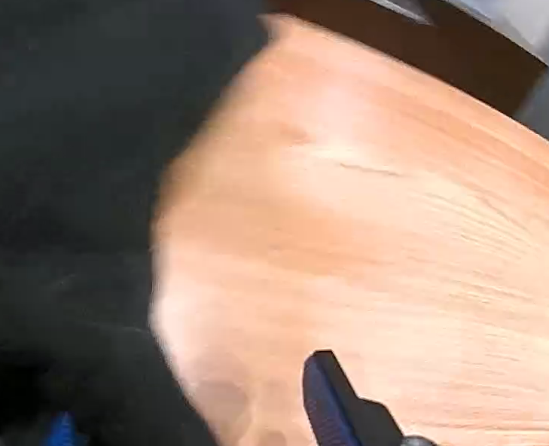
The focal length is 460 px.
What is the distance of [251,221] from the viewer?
0.667 feet

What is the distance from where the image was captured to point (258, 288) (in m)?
0.181

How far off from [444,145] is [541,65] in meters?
1.445

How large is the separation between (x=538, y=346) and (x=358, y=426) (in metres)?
0.171

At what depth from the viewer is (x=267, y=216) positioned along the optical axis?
209 mm

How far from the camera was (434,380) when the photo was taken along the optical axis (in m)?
0.176

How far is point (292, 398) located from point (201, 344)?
0.037 m

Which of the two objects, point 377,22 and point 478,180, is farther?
point 377,22

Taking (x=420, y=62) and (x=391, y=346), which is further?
(x=420, y=62)

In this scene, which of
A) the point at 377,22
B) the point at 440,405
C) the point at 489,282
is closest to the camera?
the point at 440,405

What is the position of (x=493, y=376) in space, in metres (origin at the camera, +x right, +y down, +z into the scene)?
(0.101, 0.067, 0.186)

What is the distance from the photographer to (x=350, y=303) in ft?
0.621

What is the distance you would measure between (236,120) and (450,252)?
135mm

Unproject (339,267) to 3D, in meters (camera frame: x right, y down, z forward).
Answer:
(0.028, 0.019, 0.201)

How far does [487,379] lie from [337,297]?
0.080 m

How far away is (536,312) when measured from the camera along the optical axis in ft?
0.736

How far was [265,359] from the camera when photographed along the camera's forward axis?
0.161m

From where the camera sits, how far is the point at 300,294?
0.606 feet

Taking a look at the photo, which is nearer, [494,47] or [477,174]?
[477,174]

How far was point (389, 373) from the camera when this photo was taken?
17.2 centimetres

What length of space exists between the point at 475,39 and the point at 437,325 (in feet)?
4.657

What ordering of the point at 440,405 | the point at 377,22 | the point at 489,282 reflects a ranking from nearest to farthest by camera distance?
the point at 440,405, the point at 489,282, the point at 377,22

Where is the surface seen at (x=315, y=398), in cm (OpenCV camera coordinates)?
(1.1, 4.3, 11.0)
